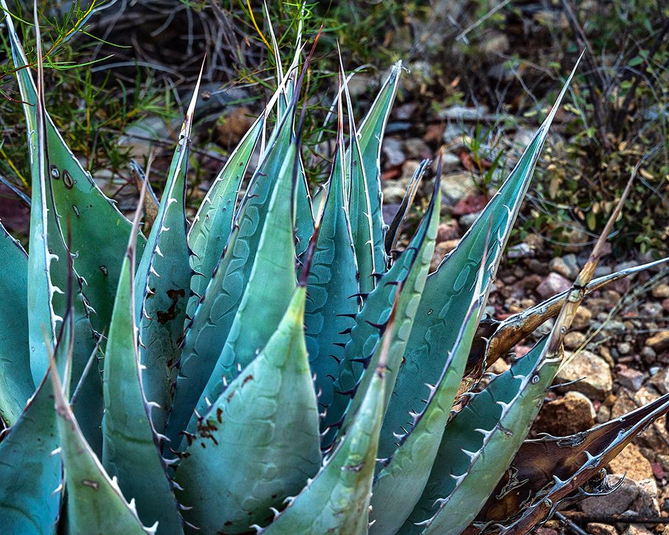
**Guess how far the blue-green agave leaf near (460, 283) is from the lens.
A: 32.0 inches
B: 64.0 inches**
A

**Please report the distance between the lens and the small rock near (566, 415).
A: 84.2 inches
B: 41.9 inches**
B

